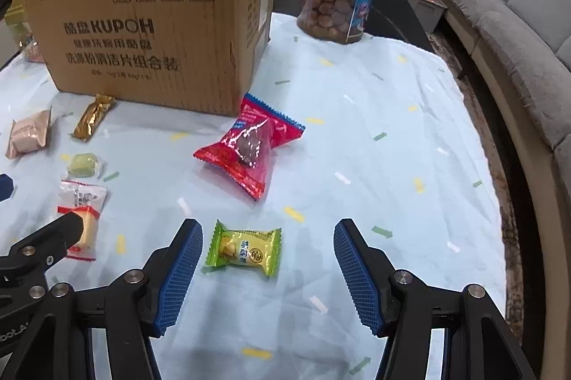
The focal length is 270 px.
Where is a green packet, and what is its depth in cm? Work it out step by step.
Position in the image: (231, 247)
Edges: (211, 241), (280, 253)
Size in the image = sqrt((280 - 211)**2 + (253 - 241)**2) = 70 px
Physical size ~ 4.3 cm
Distance from the camera = focal length * physical size / size in the image = 270 * 4.3 / 70 = 16.6 cm
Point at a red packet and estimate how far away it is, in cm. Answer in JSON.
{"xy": [243, 152], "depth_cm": 18.6}
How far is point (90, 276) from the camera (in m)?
0.14
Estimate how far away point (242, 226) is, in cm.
17.7
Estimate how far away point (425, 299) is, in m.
0.06
